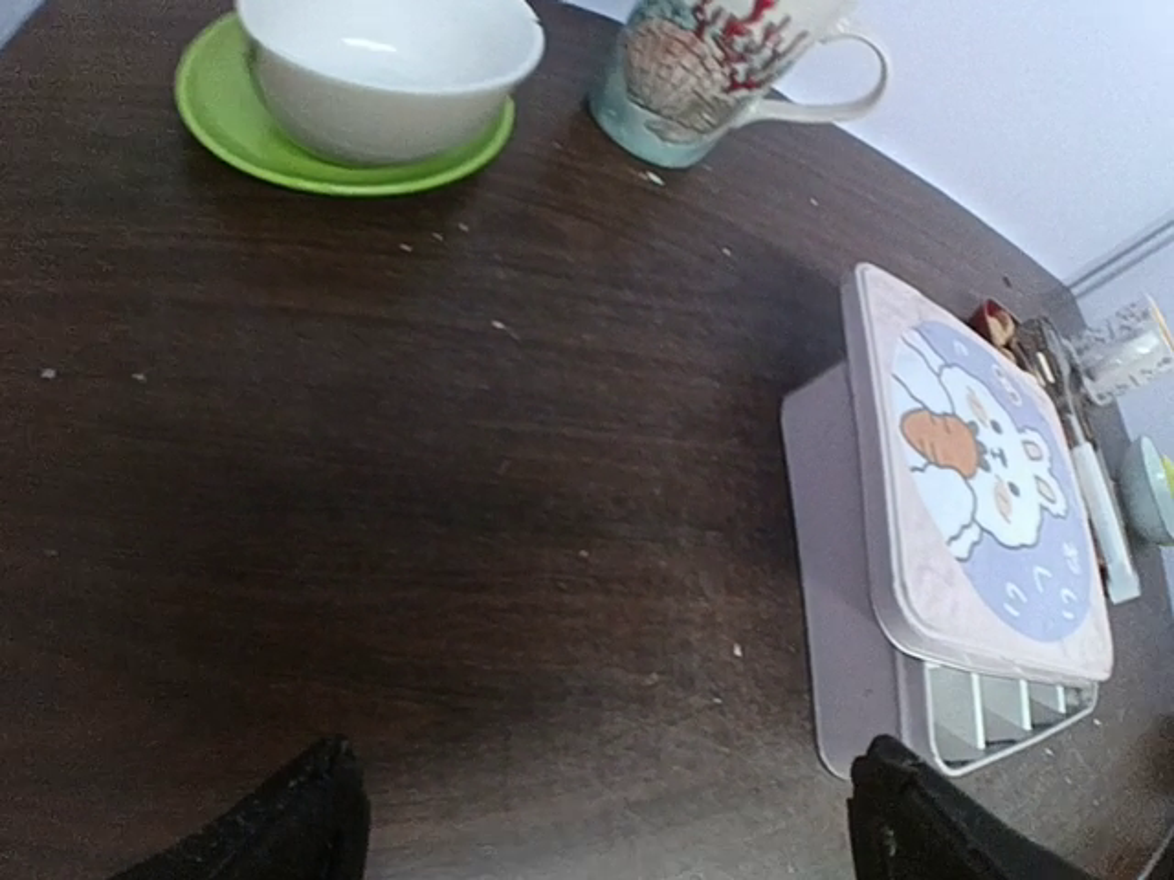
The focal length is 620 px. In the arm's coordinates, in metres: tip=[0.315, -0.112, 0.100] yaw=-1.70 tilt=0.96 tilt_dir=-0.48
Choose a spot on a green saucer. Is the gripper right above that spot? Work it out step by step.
Green saucer: pixel (217, 101)
Where the gripper would land: (471, 754)
Offset right in the picture ≈ -0.142 m
Offset up in the picture ≈ 0.214 m
Picture right, in the arm's axes = (cos(yaw), sin(yaw)) = (cos(-1.70), sin(-1.70)) = (-0.129, -0.992)
Picture up, in the arm's axes = (-sin(yaw), cos(yaw)) = (0.992, -0.129)
Move = offset right * picture right + offset up * picture up = -0.142 * (-0.129, -0.992) + 0.214 * (0.992, -0.129) = (0.231, 0.113) m
Target = tip + move = (0.315, -0.112) + (0.231, 0.113) = (0.546, 0.001) m
Length of the move = sqrt(0.231^2 + 0.113^2) = 0.257 m
Lined up (within 0.02 m)? 0.257 >= 0.02, so no
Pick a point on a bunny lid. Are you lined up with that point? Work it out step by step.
Bunny lid: pixel (984, 576)
Where the gripper would land: (471, 754)
Offset right in the picture ≈ 0.171 m
Offset up in the picture ≈ 0.057 m
Picture right, in the arm's axes = (cos(yaw), sin(yaw)) = (cos(-1.70), sin(-1.70)) = (-0.129, -0.992)
Picture up, in the arm's axes = (-sin(yaw), cos(yaw)) = (0.992, -0.129)
Move = offset right * picture right + offset up * picture up = 0.171 * (-0.129, -0.992) + 0.057 * (0.992, -0.129) = (0.034, -0.177) m
Target = tip + move = (0.315, -0.112) + (0.034, -0.177) = (0.349, -0.289) m
Length of the move = sqrt(0.034^2 + (-0.177)^2) = 0.180 m
Lined up (within 0.02 m)? 0.180 >= 0.02, so no
